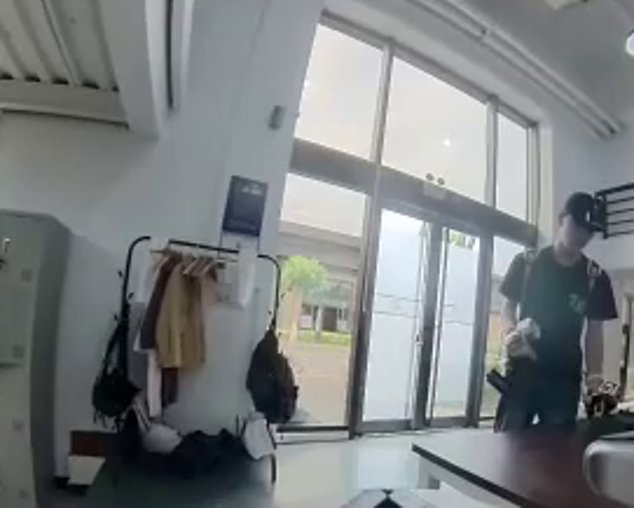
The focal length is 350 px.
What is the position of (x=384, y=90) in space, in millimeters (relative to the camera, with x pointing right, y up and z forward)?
(671, 1762, 3627)

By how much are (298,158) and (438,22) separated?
7.700ft

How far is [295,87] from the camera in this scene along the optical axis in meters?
3.048

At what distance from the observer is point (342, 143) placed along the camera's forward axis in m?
3.399

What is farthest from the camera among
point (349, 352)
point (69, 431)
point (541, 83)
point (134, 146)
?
point (541, 83)

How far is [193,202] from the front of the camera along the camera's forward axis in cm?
263.2

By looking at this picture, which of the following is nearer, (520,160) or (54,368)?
(54,368)

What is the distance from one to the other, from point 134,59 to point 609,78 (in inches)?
239.60

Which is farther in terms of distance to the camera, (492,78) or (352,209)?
(492,78)

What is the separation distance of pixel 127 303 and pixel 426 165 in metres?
3.105

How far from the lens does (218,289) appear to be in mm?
2577

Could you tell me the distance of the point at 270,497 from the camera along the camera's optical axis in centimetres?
178.0

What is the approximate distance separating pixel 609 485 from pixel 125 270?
8.274 ft

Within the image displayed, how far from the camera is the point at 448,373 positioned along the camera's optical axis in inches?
134.03

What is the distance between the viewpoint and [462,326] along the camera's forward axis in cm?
354.9

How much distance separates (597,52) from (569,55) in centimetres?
40.9

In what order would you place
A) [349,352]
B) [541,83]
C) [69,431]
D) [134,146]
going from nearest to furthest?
[69,431], [134,146], [349,352], [541,83]

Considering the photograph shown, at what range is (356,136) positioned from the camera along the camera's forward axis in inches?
136.52

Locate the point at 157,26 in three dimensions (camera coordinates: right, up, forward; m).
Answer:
(-0.858, 1.202, 1.723)

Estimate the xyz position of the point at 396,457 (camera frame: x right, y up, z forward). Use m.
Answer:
(0.613, -1.659, 2.519)

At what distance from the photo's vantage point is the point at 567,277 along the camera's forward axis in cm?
141.2

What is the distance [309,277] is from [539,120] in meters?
3.954

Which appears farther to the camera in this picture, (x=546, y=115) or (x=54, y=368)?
(x=546, y=115)
